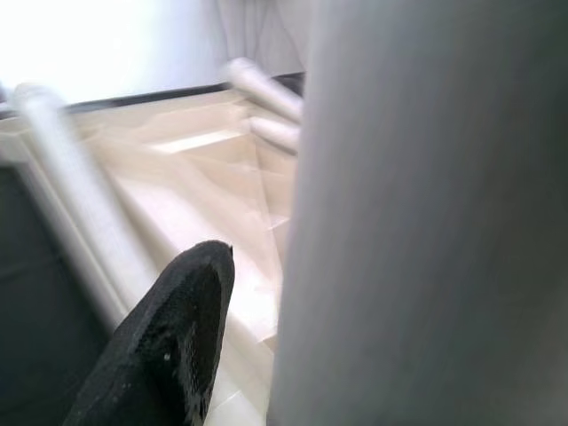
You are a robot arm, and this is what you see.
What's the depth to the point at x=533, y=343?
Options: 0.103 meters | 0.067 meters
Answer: 0.067 meters
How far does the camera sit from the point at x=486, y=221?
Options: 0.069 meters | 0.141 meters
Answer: 0.069 meters
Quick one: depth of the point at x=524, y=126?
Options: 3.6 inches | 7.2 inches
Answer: 3.6 inches
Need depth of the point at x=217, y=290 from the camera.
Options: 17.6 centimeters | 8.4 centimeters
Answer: 8.4 centimeters
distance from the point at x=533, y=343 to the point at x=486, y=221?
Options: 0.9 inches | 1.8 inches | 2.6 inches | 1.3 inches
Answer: 0.9 inches
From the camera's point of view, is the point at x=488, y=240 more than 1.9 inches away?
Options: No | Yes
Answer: Yes
